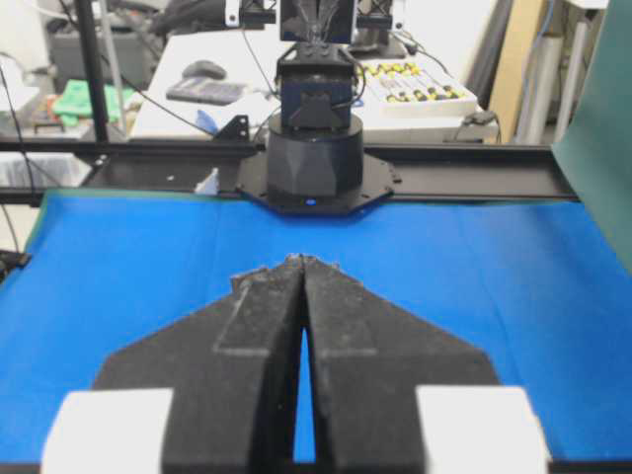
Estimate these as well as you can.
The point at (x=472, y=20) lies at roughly 208 cm from the camera.
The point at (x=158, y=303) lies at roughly 62 cm from the camera.
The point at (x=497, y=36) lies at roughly 212 cm from the camera.
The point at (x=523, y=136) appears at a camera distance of 273 cm.
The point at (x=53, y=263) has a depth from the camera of 67 cm.
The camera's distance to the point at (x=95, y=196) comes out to 80 cm.
